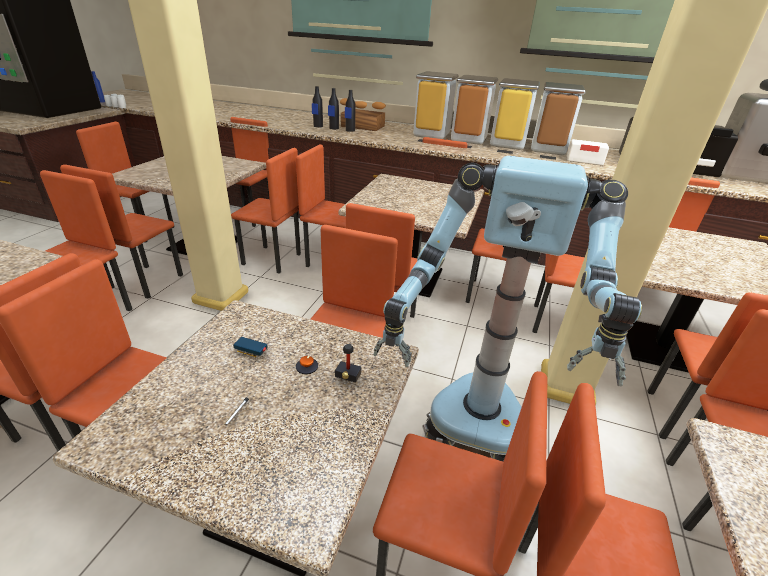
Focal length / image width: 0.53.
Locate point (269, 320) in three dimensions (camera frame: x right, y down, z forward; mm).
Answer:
(-528, 150, 1939)

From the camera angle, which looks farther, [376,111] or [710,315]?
[376,111]

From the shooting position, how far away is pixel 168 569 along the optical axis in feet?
5.64

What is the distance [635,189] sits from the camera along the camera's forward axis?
1.88 m

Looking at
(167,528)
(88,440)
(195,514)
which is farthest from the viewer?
(167,528)

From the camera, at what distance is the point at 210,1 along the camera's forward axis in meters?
5.75

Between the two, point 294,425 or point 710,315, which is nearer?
point 294,425

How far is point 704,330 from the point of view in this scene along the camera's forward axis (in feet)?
10.80

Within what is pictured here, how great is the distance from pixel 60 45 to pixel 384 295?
4391 millimetres

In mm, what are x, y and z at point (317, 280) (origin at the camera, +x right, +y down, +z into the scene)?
(-575, -65, 3631)

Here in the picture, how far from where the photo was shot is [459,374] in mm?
2751

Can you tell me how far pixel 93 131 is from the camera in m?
3.71

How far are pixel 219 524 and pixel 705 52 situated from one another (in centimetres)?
230.2

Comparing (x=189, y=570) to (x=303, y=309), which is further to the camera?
(x=303, y=309)

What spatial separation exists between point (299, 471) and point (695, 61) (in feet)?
6.75

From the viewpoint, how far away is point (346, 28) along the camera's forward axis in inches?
188.30

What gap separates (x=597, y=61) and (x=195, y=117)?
4422 millimetres

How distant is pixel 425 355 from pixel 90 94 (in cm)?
456.4

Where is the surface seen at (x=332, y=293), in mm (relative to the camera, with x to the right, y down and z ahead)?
(-296, 32, 2417)

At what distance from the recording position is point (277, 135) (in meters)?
4.26

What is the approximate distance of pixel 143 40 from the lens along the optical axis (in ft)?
7.52

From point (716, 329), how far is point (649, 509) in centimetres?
249.5

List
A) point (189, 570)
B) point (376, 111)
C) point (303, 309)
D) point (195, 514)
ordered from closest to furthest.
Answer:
point (195, 514), point (189, 570), point (303, 309), point (376, 111)
